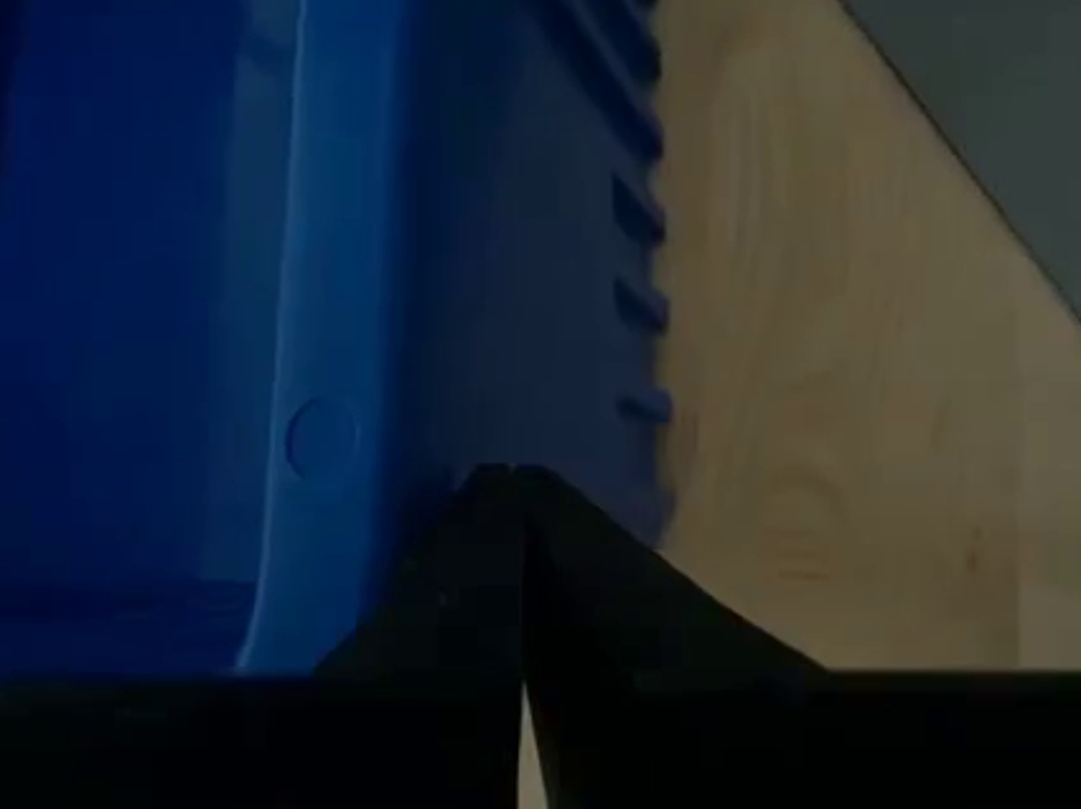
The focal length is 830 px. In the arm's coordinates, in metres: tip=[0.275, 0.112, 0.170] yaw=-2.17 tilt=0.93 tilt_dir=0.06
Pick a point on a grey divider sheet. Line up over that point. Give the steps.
Grey divider sheet: at (1051, 6)
Spot straight below the gripper: (518, 501)
Offset right in the picture ≈ 0.078 m
Offset up in the picture ≈ 0.151 m
Picture right, in the arm's axes = (cos(yaw), sin(yaw)) = (cos(-2.17), sin(-2.17)) = (-0.564, -0.826)
Picture up, in the arm's axes = (-sin(yaw), cos(yaw)) = (0.826, -0.564)
Move = offset right · picture right + offset up · picture up = 0.078 · (-0.564, -0.826) + 0.151 · (0.826, -0.564) = (0.081, -0.150) m
Target = tip + move = (0.275, 0.112) + (0.081, -0.150) = (0.356, -0.038) m
Distance to move = √(0.081² + (-0.150)²) = 0.170 m
Lined up before the move (within 0.02 m)? 0.170 ≥ 0.02, so no
